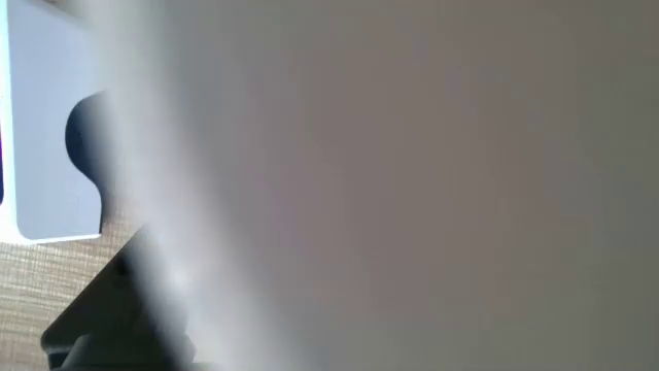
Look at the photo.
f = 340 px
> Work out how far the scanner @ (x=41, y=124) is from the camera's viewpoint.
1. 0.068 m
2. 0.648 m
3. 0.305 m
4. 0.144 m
4
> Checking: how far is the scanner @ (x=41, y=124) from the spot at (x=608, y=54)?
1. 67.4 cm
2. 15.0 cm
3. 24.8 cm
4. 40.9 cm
3
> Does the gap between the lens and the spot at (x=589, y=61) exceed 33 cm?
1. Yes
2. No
2
